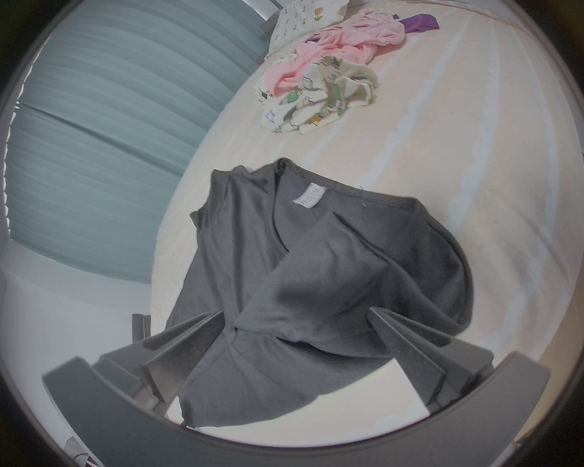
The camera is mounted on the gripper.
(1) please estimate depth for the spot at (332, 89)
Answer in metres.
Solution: approx. 0.146 m
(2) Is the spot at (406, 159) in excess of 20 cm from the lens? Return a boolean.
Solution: false
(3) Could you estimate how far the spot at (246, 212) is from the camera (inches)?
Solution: approx. 9.0 in
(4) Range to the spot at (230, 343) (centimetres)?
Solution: approx. 17.2 cm
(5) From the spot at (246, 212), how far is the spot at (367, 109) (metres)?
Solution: approx. 0.213 m
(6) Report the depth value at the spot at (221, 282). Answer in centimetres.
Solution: approx. 22.2 cm
